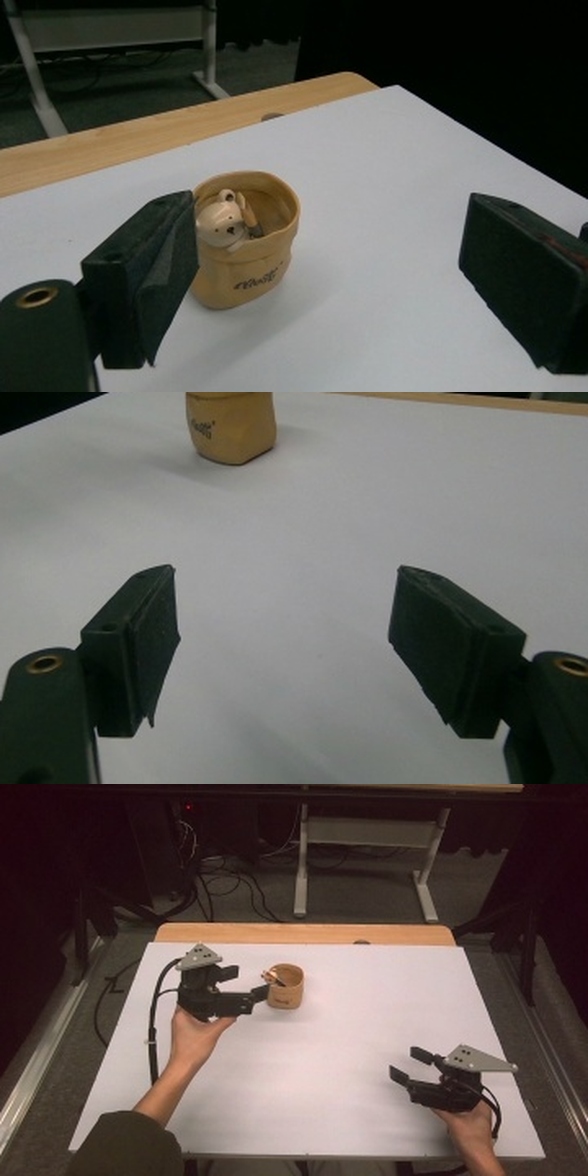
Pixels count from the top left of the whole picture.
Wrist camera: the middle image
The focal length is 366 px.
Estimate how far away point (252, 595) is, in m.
0.202
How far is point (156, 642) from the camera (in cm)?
8.6
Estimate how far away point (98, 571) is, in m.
0.238
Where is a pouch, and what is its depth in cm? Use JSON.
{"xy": [230, 421], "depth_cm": 29.7}
